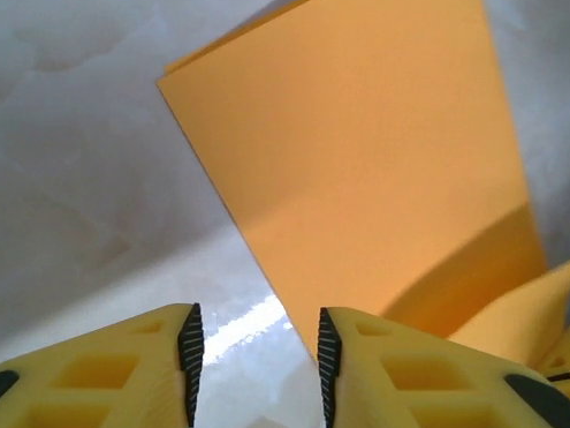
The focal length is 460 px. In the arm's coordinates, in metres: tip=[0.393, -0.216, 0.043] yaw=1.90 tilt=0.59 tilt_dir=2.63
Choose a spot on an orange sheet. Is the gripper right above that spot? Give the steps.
Orange sheet: pixel (348, 126)
Spot straight below the gripper: (213, 285)
Error right in the picture ~ 0.041 m
Error up in the picture ~ 0.042 m
Picture right, in the arm's axes = (cos(yaw), sin(yaw)) = (cos(1.90), sin(1.90)) = (-0.323, 0.946)
Picture up, in the arm's axes = (-sin(yaw), cos(yaw)) = (-0.946, -0.323)
Move = error right * picture right + error up * picture up = 0.041 * (-0.323, 0.946) + 0.042 * (-0.946, -0.323) = (-0.053, 0.025) m
Goal = tip + move = (0.393, -0.216) + (-0.053, 0.025) = (0.340, -0.191) m
Length of the move = sqrt((-0.053)**2 + 0.025**2) = 0.059 m
Lined up (within 0.02 m)? 0.059 >= 0.02, so no
